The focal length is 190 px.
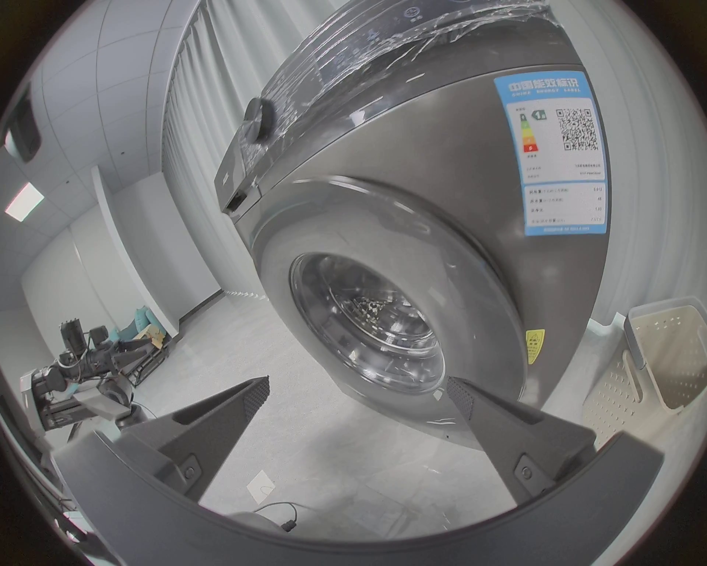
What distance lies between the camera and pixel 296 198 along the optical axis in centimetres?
22.7

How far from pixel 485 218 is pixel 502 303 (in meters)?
0.084

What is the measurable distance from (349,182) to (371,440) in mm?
700

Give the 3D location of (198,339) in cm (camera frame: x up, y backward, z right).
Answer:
(-67.5, -183.6, -184.5)

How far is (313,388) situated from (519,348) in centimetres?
83.5

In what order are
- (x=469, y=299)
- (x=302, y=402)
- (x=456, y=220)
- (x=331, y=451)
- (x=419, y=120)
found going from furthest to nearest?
(x=302, y=402) → (x=331, y=451) → (x=469, y=299) → (x=456, y=220) → (x=419, y=120)

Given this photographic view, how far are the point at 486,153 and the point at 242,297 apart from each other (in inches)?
120.47

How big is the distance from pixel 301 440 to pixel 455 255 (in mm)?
797

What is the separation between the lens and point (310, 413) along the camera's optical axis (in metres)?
0.674

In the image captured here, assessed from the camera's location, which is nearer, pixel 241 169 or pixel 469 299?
pixel 469 299

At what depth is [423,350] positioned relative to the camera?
0.370 meters

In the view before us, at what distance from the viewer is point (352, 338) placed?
45.6 cm

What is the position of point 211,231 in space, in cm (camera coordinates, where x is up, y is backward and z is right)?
(63.6, -201.5, -178.9)

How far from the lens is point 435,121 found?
101 millimetres

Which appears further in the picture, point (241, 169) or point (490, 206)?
point (241, 169)

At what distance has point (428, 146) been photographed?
0.378 feet

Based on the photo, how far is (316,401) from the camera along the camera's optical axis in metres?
0.724

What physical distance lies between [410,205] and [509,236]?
0.084 meters

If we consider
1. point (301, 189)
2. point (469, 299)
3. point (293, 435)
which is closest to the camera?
point (469, 299)

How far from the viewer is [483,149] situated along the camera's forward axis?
0.095 meters

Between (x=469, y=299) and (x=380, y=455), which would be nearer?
(x=469, y=299)

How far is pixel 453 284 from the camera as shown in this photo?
0.175 m

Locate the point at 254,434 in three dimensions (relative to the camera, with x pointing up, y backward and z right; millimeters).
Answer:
(-659, -635, -431)
